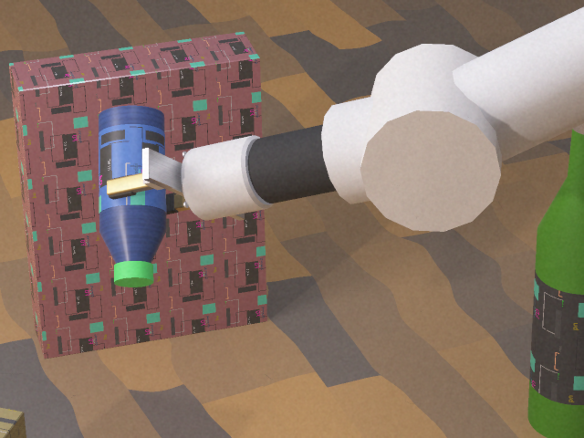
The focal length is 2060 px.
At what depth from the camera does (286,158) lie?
58.52 inches

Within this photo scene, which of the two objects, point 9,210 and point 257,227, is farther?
point 9,210

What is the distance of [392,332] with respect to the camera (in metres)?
1.90

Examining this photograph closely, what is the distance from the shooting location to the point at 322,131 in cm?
146.2

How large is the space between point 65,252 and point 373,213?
0.39 m

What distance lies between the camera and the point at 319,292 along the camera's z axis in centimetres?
195.6

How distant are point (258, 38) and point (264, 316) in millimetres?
612

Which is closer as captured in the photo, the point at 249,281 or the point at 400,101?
the point at 400,101

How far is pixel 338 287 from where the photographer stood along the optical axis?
196.2cm

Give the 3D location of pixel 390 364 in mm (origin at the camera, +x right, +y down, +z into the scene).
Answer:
(88, 131, 1850)

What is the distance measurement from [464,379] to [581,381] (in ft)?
0.48

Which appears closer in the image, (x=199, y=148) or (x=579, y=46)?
(x=579, y=46)

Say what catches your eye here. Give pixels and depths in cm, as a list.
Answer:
- box (65, 201): 179.2 cm

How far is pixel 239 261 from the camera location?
6.141ft

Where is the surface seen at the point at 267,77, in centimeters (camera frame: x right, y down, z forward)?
(-2.8, -16.2, 235.2)

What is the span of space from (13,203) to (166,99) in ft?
1.30

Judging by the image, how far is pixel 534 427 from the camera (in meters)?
1.76

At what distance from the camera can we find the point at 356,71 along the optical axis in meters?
2.36
